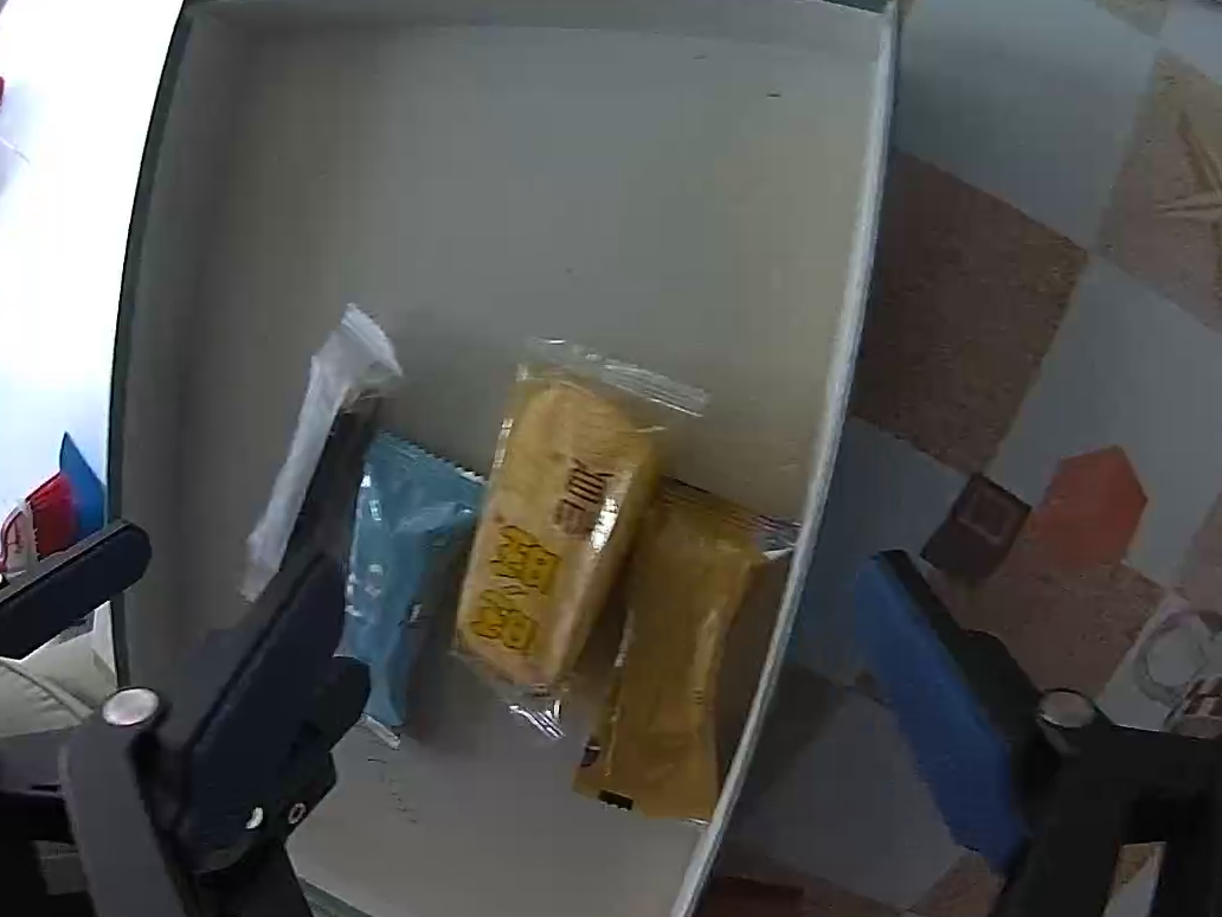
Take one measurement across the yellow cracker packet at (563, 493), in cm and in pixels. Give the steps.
Real size: about 8.6 cm
Endpoints: (484, 668), (624, 362)
Size in the image = sqrt((624 - 484)^2 + (668 - 362)^2) = 337 px
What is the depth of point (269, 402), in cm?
21.5
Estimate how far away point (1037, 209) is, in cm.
14.7
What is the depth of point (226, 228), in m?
0.220
